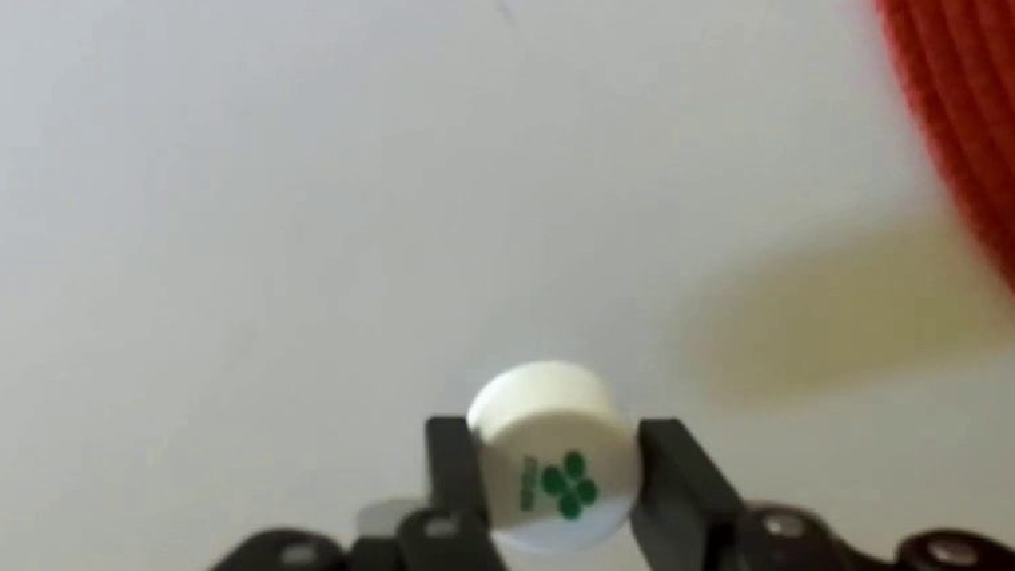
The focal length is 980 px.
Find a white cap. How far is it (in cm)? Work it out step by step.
Position in the image: (552, 459)
Endpoints: (536, 362), (578, 543)
Size in the image = √((578 - 536)² + (543 - 362)²) = 186 px
Real size ≈ 3.2 cm
Distance = focal length · real size / size in the image = 980 · 3.2 / 186 = 16.9 cm
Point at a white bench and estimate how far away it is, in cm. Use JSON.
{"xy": [60, 290], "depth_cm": 18.5}
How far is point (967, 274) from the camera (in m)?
0.177
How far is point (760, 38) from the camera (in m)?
0.161
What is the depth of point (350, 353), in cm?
18.8
